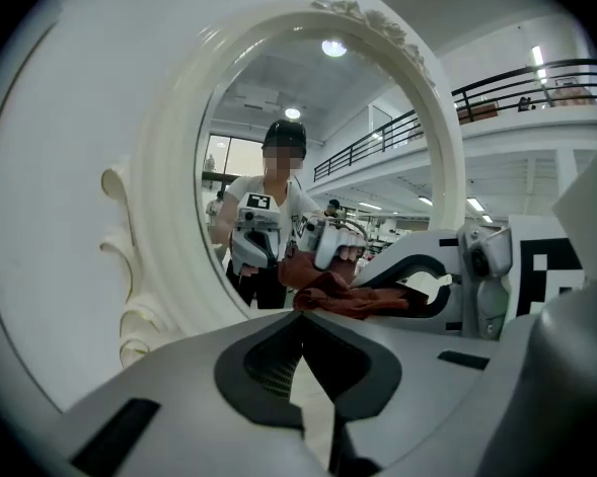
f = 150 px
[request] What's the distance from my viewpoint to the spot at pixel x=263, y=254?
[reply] 23.4 cm
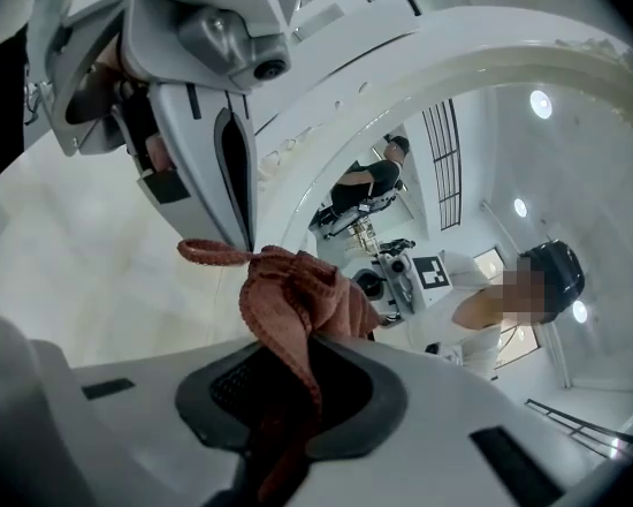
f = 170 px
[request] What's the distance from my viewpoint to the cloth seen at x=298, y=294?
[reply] 10.1 cm
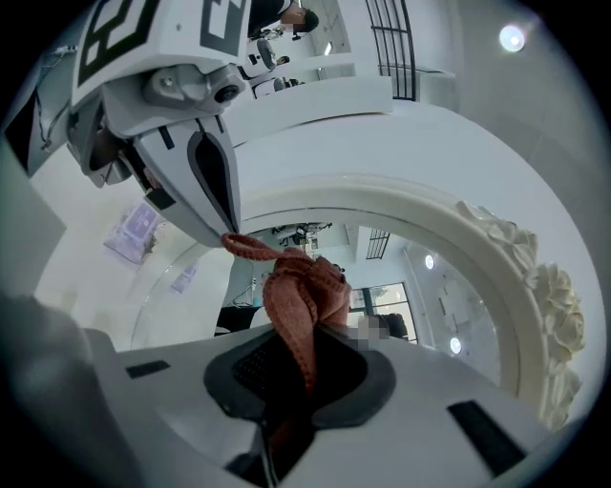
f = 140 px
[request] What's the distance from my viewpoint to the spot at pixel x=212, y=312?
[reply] 53.3 cm
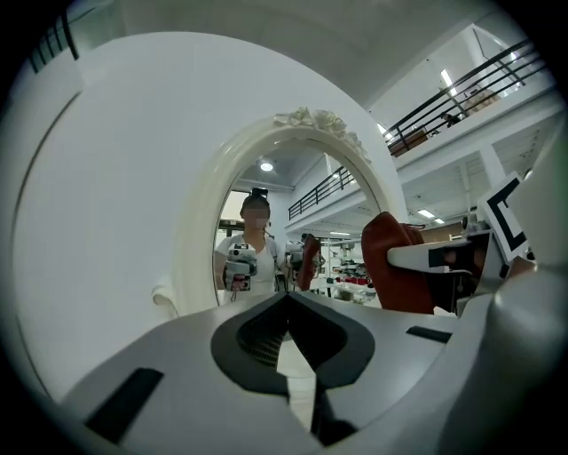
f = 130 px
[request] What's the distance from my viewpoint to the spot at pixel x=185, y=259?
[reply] 14.8 cm
